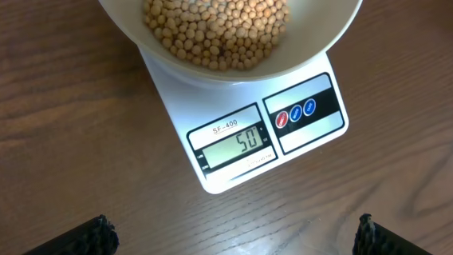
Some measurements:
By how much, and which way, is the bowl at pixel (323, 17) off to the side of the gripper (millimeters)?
61 to the right
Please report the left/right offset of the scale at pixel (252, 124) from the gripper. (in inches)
0.6 to the right
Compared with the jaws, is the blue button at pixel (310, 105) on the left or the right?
right
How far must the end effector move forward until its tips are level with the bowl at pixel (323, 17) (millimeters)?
129
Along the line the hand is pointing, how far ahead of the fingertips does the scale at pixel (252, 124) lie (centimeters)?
14.5
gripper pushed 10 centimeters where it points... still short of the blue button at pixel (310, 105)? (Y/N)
Y.
